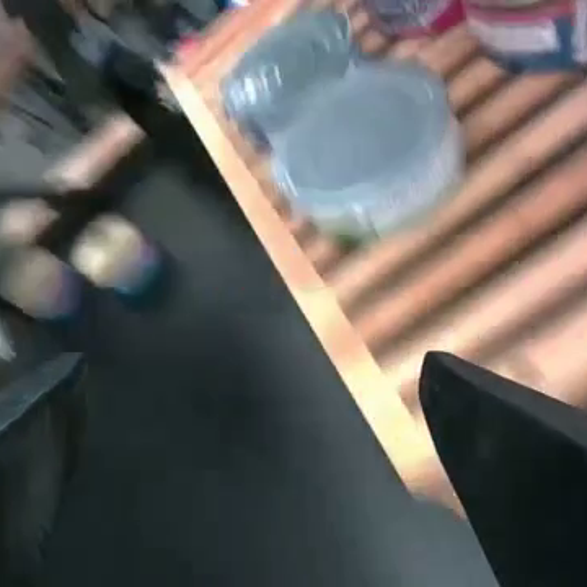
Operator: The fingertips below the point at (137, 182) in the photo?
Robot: yes
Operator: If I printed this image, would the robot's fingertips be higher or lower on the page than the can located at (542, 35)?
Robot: lower
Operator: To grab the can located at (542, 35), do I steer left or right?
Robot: right
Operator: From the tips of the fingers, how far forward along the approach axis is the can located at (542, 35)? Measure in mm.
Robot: 140
